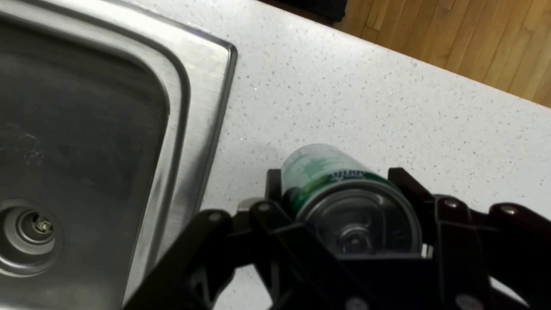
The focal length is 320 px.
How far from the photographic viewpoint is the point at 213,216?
0.380 ft

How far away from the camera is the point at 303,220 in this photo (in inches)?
5.19

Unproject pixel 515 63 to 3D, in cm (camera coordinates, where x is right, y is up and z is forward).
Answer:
(90.3, 34.8, 120.4)

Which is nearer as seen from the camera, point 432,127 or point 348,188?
point 348,188

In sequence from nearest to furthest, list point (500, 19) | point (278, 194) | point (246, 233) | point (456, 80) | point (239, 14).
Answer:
point (246, 233) < point (278, 194) < point (239, 14) < point (456, 80) < point (500, 19)

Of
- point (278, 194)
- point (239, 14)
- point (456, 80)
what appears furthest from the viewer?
point (456, 80)

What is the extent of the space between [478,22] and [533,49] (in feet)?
0.858

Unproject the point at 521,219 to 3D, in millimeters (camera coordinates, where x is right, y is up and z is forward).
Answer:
(87, -23, 113)

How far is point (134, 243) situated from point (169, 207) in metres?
0.057

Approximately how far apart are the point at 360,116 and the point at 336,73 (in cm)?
5.1

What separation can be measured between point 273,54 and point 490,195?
289mm

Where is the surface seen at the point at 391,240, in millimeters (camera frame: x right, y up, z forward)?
(49, -37, 136)

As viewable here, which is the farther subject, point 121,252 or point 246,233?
point 121,252

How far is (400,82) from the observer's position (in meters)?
0.323

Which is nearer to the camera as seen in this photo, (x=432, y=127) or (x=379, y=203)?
(x=379, y=203)

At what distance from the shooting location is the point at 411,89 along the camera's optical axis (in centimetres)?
32.6

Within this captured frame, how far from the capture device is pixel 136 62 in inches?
11.67

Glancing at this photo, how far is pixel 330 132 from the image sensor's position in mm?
325

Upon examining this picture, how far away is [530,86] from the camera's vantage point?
1.237 m

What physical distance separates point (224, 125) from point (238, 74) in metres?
0.051

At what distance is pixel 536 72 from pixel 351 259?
1.535 m

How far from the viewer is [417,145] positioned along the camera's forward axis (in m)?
0.337

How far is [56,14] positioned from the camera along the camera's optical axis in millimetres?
280
